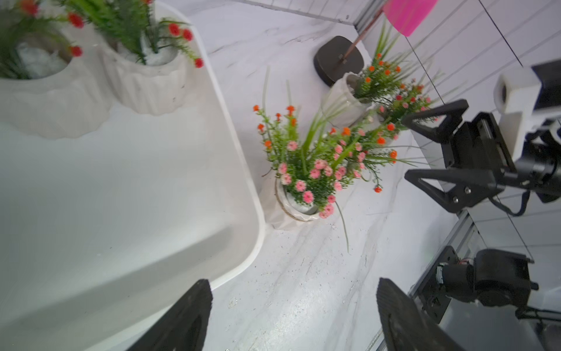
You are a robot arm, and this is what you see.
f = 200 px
(1) Which is the more faraway one, the spot at pixel (x=76, y=242) or the box floor at pixel (x=122, y=182)? Answer in JSON.
Solution: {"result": "box floor at pixel (x=122, y=182)"}
(2) What distance separates the taller pot at pixel (x=299, y=210) from the camera? (Unit: centimeters) Answer in JSON.
Solution: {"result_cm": 25.6}
(3) is the camera less than 100 centimetres away from the spot at pixel (x=509, y=239)
Answer in JSON.
Solution: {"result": true}
(4) distance from camera to the spot at pixel (x=471, y=203)? (Unit: centimeters) Answer in JSON.
Solution: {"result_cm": 23.2}
(5) What distance separates the taller pot at pixel (x=299, y=210) from the box floor at pixel (x=122, y=182)? (Unit: centimeters) Answer in JSON.
Solution: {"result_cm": 22.0}
(6) From the camera, how far is the spot at pixel (x=241, y=169)? (Unit: centimeters) Answer in JSON.
Solution: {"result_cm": 24.5}
(7) What's the camera depth reading for the spot at pixel (x=180, y=253)? (Unit: centimeters) Answer in JSON.
Solution: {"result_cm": 24.4}
(8) Report the depth value at the spot at pixel (x=465, y=127). (Unit: centimeters) Answer in JSON.
Solution: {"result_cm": 28.2}
